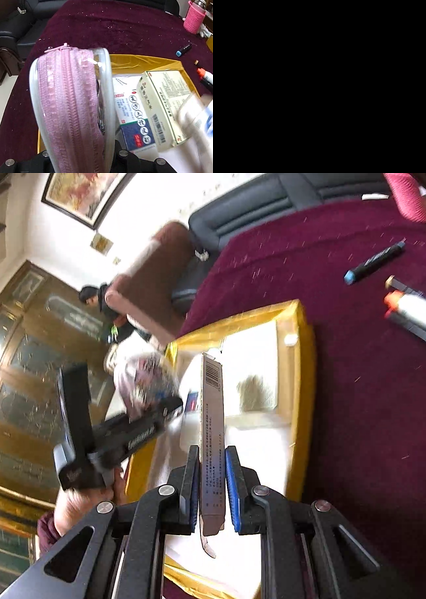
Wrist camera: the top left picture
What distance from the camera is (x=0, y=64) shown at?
0.90m

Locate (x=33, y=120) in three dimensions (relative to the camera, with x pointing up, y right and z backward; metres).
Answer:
(-0.044, -0.095, -0.138)

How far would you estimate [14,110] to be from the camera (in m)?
0.14

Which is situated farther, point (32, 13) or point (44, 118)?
point (32, 13)

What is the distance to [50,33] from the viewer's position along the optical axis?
26.2cm

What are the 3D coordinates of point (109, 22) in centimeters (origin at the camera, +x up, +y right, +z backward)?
(18.3, 1.5, -32.7)

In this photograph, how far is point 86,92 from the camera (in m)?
0.05

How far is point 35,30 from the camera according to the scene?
0.91 meters

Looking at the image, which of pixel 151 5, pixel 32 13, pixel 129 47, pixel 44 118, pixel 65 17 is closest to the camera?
pixel 44 118

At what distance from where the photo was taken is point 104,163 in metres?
0.06

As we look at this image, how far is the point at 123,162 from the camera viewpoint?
0.07 meters

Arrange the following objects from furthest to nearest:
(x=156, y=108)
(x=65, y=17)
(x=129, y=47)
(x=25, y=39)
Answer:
(x=25, y=39)
(x=65, y=17)
(x=129, y=47)
(x=156, y=108)

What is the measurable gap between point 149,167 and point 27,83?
19.9cm

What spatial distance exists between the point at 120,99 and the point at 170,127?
0.07 meters

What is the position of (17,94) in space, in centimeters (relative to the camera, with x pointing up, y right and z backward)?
(-1.0, -13.6, -15.7)

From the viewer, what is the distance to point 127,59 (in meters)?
0.18

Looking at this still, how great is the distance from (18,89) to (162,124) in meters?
0.21

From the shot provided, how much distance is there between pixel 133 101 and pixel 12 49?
1124 millimetres

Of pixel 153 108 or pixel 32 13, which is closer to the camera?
pixel 153 108

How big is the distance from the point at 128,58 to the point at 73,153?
0.518ft

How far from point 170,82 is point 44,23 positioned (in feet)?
4.09

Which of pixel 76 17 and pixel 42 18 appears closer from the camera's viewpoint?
pixel 76 17

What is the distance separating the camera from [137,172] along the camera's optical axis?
57 mm
